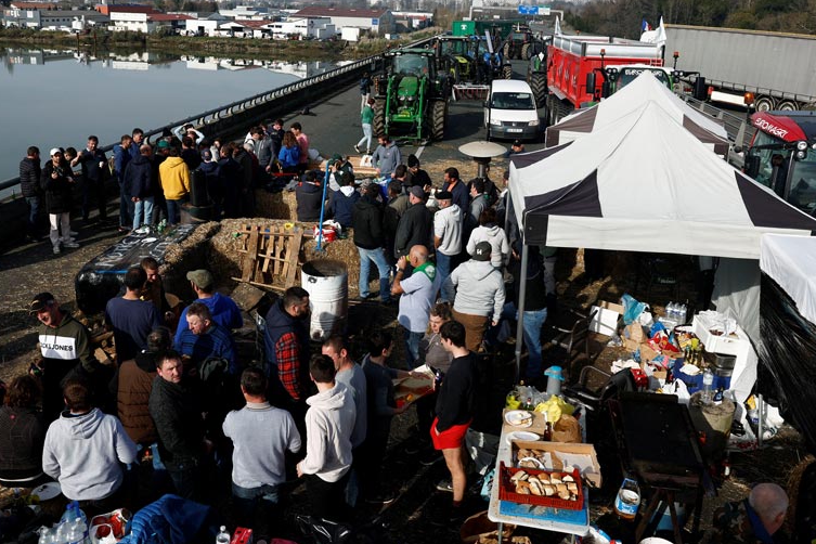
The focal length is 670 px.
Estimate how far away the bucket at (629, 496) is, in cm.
501.2
